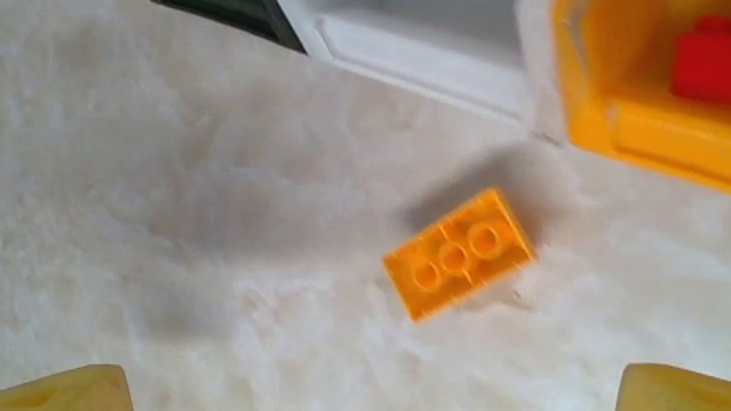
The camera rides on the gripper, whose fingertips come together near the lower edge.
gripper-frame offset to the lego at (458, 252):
4cm to the right; 8cm down; 15cm forward
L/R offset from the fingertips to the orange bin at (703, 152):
10cm to the right
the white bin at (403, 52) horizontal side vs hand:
right
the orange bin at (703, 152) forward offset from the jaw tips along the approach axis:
10cm
